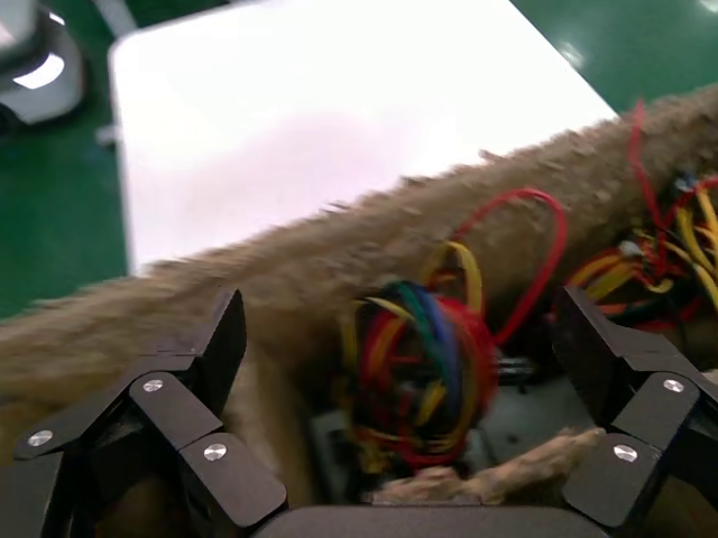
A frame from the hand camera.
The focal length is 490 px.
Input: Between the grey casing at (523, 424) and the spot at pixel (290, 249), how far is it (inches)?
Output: About 6.3 in
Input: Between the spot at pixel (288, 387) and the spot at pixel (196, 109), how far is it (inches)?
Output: About 22.0 in
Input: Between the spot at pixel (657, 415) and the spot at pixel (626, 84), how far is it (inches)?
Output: About 67.6 in
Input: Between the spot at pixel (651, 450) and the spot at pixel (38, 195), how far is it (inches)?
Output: About 72.4 in
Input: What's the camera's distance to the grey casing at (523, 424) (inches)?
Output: About 10.0 in
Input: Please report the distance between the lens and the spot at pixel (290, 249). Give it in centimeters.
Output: About 17.9 cm
